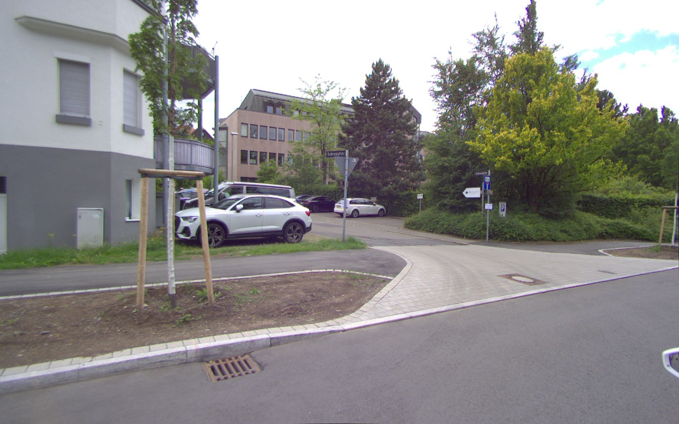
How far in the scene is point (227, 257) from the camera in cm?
812

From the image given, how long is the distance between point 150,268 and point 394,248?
6.70m

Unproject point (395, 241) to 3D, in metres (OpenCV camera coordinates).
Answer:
(2.01, 0.96, 13.07)

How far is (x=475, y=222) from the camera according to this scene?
1640cm

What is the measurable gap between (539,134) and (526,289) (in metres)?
13.9

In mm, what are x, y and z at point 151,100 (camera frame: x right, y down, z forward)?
(-2400, -1381, 4395)

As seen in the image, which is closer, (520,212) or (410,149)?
(520,212)

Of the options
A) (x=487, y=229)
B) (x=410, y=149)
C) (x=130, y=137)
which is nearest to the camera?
(x=130, y=137)

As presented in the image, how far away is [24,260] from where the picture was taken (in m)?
7.15

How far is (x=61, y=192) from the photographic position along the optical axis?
857 cm

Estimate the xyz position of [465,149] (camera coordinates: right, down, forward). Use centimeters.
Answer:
(628, -317, 1770)

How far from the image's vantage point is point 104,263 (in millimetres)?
7113

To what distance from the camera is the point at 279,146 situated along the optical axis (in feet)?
169

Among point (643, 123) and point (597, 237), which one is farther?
point (643, 123)

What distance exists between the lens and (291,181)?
39154 mm

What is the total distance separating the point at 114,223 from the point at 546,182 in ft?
63.8

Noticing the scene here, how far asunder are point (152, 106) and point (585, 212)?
23248mm

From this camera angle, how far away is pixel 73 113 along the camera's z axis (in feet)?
28.2

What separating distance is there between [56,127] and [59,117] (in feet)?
0.81

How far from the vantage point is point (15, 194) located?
816 centimetres

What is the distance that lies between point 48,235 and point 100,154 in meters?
2.21

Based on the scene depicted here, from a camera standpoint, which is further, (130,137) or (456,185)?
(456,185)

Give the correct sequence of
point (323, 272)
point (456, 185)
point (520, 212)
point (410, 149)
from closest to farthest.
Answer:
point (323, 272), point (520, 212), point (456, 185), point (410, 149)
